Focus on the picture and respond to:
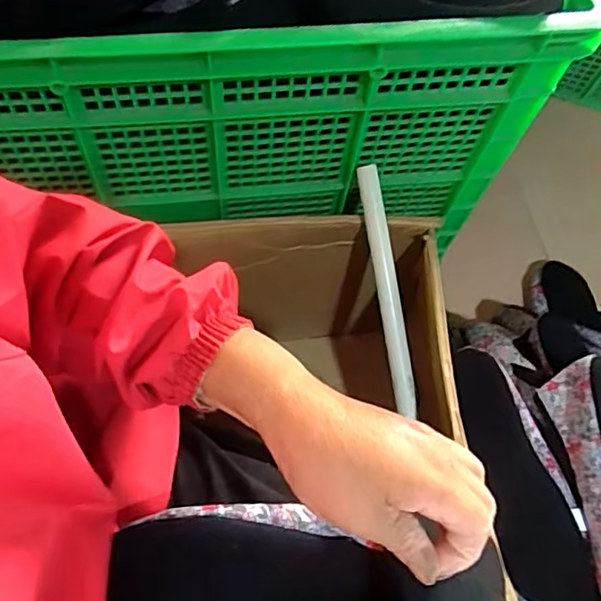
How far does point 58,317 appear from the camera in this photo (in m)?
0.335

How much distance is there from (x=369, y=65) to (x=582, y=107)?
85.0cm

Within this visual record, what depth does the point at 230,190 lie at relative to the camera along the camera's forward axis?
675mm

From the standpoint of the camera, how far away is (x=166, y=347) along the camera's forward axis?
31.6 centimetres

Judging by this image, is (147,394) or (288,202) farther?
(288,202)

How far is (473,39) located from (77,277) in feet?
1.334

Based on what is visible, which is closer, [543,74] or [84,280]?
[84,280]

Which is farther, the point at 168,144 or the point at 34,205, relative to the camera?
the point at 168,144

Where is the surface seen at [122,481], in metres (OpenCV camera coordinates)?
(-0.127, 0.127, 0.400)

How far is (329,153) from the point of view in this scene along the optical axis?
646mm

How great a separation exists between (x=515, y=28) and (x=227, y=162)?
31.6 centimetres

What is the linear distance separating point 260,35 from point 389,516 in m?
0.388

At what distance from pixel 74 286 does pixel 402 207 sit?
532 mm

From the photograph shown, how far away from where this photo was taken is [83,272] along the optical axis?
33.4cm

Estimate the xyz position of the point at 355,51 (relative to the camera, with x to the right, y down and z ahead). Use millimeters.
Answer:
(48, -226, 496)

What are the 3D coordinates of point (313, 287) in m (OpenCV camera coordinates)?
(0.016, -0.021, 0.814)

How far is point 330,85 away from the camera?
0.548m

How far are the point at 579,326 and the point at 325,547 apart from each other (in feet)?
2.099

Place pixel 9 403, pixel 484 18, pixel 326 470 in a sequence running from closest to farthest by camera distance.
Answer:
pixel 9 403 → pixel 326 470 → pixel 484 18

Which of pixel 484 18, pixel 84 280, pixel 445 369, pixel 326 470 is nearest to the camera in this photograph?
pixel 326 470

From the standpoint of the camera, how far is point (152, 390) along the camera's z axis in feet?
1.110

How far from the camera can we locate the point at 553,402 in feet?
2.135

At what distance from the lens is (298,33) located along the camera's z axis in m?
0.476
